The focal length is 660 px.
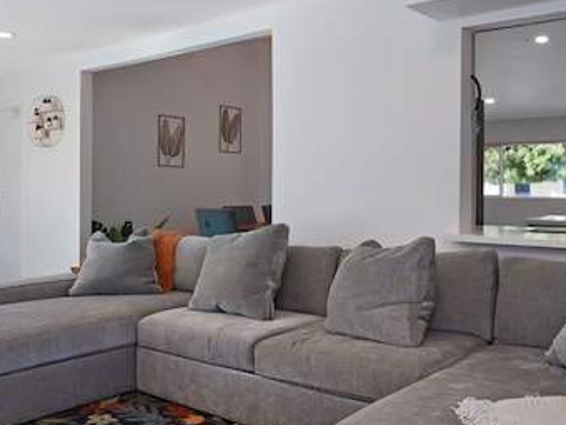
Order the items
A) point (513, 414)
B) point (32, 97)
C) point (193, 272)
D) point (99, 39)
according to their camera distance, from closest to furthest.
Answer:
point (513, 414) → point (193, 272) → point (99, 39) → point (32, 97)

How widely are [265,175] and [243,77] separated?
1.25 meters

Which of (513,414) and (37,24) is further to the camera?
(37,24)

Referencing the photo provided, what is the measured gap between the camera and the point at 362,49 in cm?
396

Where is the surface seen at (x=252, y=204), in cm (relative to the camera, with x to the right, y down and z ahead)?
(-39, -10, 816)

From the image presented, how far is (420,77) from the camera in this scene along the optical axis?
147 inches

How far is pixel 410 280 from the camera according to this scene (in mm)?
2991

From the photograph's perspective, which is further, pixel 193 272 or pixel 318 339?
pixel 193 272

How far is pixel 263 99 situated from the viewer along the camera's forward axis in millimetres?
8414

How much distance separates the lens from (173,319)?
349 centimetres

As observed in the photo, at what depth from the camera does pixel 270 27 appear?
14.6 feet

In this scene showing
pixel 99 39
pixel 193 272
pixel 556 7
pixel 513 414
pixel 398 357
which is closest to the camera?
pixel 513 414

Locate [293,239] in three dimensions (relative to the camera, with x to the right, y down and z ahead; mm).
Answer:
(69, 176, 4329)

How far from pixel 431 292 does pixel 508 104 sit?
273 inches

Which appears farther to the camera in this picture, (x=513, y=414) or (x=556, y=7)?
(x=556, y=7)

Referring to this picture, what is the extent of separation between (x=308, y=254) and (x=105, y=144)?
3.35 meters

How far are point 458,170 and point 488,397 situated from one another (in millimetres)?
1696

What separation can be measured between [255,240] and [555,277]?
154 cm

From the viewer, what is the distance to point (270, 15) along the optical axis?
4440mm

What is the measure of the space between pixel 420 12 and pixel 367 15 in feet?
1.75

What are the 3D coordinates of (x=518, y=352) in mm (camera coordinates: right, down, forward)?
(978, 582, 2762)

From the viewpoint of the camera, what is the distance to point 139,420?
125 inches

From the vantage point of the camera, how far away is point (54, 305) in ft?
12.0
